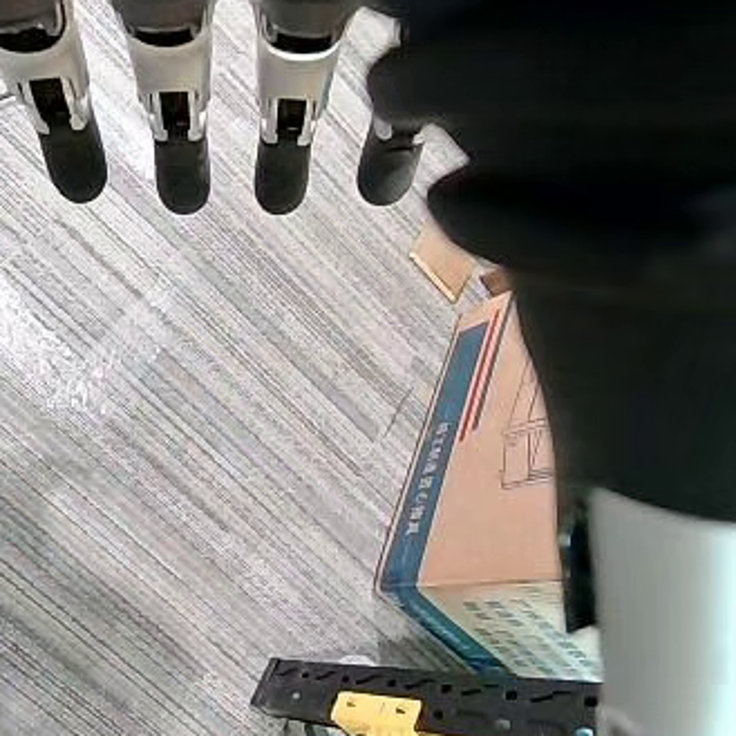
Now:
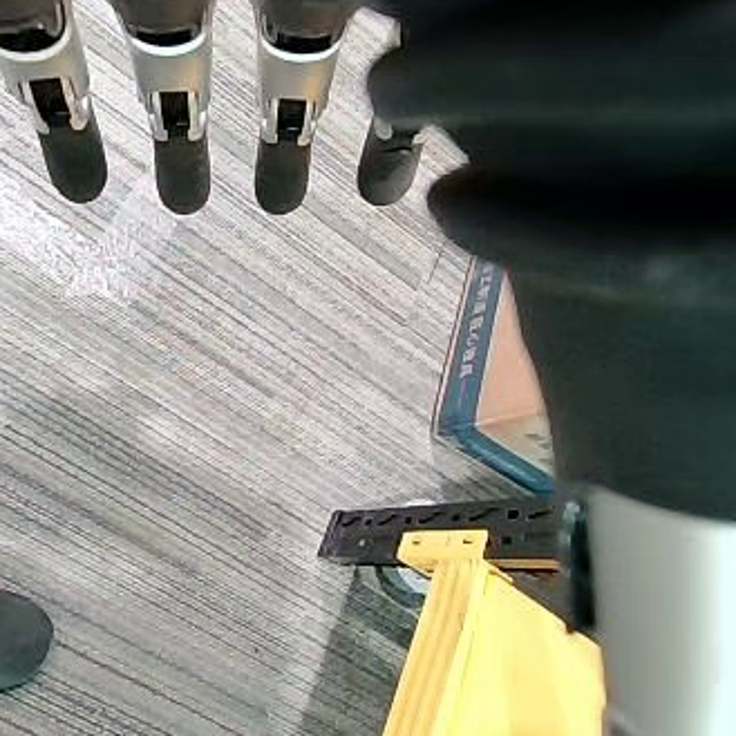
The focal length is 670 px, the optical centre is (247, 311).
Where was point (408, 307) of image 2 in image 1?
[364, 457]
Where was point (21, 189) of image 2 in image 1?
[22, 300]
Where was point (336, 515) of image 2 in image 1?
[273, 663]
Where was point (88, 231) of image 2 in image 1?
[77, 347]
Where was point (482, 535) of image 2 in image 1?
[415, 706]
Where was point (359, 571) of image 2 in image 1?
[289, 726]
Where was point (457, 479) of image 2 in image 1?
[394, 638]
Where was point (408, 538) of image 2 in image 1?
[343, 698]
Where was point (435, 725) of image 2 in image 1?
out of view
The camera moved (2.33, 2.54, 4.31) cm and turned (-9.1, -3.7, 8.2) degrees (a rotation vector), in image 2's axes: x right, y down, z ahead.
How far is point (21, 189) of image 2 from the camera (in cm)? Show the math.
In image 1: (22, 300)
Lens distortion: small
With the camera's turn undone = (22, 300) rotated by (9.1, 3.7, -8.2) degrees = (60, 223)
Shift in x = 60 - 21 = 39 px
Pixels from centre = 60 - 247 = -187 px
Depth = (focal length * move right - pixels from centre * move ahead) / shift = (670 * 2.33 - (-187) * 4.31) / 39 = (1561.1 - (-805.97)) / 39 = 2367.07 / 39 = 60.7 cm
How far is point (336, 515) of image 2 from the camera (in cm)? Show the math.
In image 1: (273, 663)
Lens distortion: small
With the camera's turn undone = (273, 663) rotated by (9.1, 3.7, -8.2) degrees = (353, 529)
Shift in x = 353 - 336 = 17 px
Pixels from centre = 353 - 247 = 106 px
Depth = (focal length * move right - pixels from centre * move ahead) / shift = (670 * 2.33 - 106 * 4.31) / 17 = (1561.1 - 456.86) / 17 = 1104.24 / 17 = 65.0 cm
